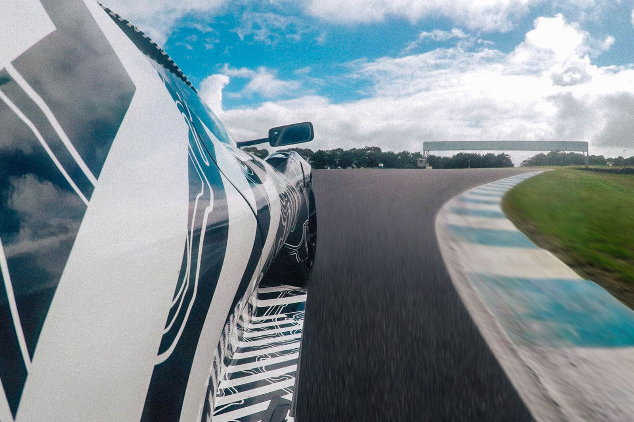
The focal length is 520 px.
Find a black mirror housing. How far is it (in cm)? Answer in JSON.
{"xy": [291, 134], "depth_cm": 206.1}
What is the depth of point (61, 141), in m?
1.646
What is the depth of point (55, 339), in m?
1.629
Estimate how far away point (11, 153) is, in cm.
163.2
